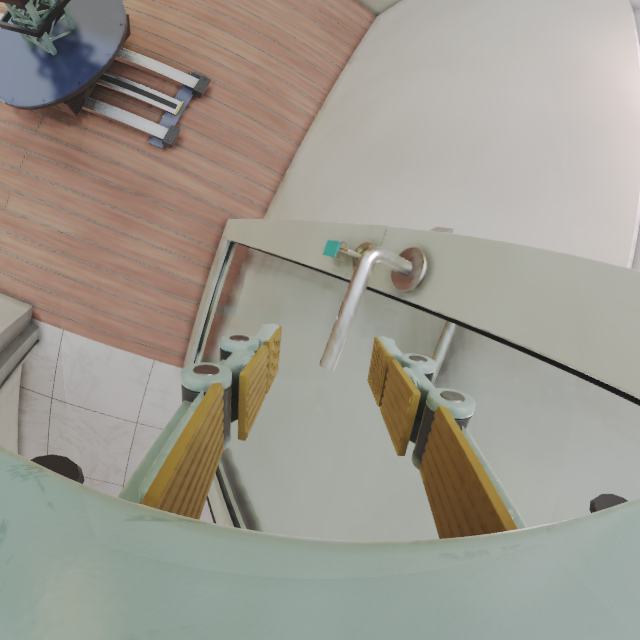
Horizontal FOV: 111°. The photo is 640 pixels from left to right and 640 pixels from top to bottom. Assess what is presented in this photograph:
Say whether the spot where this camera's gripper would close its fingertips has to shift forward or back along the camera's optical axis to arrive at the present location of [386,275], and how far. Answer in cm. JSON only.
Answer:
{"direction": "forward", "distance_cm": 15.3}

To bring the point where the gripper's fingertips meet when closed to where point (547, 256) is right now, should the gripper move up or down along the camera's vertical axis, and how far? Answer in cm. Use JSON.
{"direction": "up", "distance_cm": 7.4}

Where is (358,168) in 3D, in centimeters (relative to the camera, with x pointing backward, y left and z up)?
(-75.0, -9.5, 37.3)

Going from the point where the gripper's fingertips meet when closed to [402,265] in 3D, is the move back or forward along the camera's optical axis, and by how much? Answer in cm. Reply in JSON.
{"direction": "forward", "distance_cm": 10.6}

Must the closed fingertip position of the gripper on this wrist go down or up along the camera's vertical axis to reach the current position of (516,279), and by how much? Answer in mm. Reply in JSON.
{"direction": "up", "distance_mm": 59}

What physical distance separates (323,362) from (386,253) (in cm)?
11.5

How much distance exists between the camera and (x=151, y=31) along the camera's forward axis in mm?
793

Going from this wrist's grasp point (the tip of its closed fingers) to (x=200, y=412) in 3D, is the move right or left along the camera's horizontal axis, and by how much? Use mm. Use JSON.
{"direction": "left", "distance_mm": 40}

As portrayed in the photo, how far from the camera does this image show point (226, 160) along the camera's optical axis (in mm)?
1113

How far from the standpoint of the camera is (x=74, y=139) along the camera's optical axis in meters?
0.822

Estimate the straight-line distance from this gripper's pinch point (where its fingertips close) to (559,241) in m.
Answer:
0.317

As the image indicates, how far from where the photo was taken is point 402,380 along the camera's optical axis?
0.146 metres

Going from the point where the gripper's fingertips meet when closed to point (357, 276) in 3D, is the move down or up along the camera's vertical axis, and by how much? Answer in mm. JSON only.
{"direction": "up", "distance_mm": 66}

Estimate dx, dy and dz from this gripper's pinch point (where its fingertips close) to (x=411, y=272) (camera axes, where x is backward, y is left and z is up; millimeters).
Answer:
(-113, -86, 74)

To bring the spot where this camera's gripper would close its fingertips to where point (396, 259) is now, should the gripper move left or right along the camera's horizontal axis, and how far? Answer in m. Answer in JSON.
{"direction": "right", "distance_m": 0.068}

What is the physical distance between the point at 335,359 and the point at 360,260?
3.64 inches

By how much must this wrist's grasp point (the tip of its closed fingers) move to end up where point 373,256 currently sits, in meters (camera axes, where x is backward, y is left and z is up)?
(-0.088, -0.044, 0.084)

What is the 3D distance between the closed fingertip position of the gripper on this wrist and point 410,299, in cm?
15.0

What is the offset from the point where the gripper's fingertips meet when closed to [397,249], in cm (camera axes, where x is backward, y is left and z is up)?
(-14.6, -8.0, 10.4)
